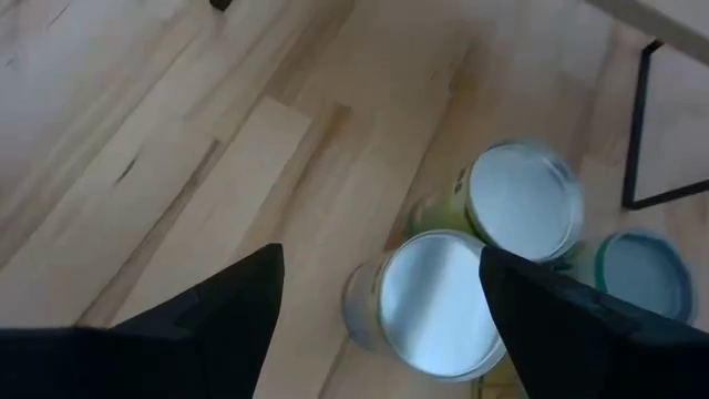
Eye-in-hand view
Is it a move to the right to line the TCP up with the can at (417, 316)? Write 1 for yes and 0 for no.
1
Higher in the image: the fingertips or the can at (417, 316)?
the fingertips
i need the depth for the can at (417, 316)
~160 mm
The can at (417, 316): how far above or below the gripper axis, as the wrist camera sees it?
47 mm down
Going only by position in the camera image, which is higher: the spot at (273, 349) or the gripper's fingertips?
the gripper's fingertips
